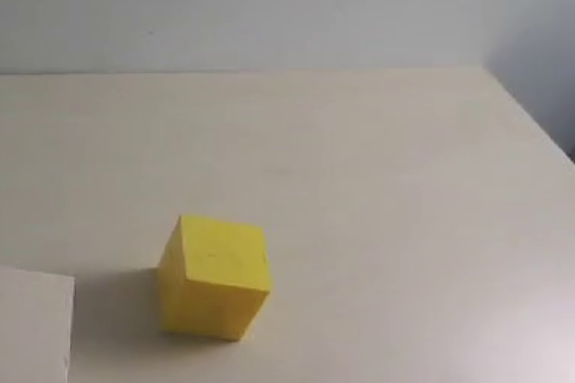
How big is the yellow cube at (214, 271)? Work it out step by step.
Physical span ≈ 8.1 cm
Endpoints: (206, 335), (222, 221)
Apparent span = sqrt((222 - 206)^2 + (335 - 221)^2) = 115 px
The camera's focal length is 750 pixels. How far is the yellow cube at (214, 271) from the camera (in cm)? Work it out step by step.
Distance = focal length * physical span / apparent span = 750 * 8.1 / 115 = 52.8 cm
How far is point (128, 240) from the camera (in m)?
0.568
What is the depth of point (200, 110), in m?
0.712
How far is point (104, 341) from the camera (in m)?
0.501
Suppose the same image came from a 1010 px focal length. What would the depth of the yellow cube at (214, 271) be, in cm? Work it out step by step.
Distance = focal length * physical span / apparent span = 1010 * 8.1 / 115 = 71.1 cm
